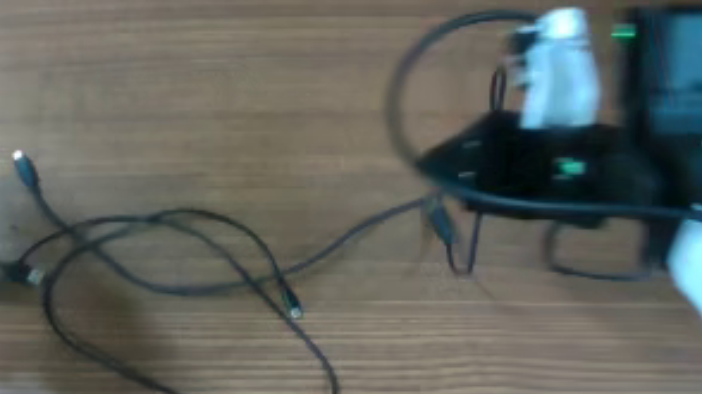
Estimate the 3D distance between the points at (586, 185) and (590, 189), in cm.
0.6
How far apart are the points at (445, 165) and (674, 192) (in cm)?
23.2
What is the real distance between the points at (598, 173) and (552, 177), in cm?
3.2
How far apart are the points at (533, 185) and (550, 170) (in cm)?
1.6
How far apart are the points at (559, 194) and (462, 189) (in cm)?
8.2
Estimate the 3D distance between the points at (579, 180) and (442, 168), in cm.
12.3
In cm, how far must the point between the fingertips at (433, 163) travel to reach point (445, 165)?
1.5
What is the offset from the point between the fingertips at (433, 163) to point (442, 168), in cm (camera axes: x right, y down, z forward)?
0.3, 0.5, -1.8
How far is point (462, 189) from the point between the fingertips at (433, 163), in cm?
4.8
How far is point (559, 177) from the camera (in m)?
0.677
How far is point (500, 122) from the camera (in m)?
0.688
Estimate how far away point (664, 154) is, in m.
0.570
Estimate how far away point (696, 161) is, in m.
0.549
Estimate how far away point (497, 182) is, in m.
0.685
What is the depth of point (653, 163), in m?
0.567
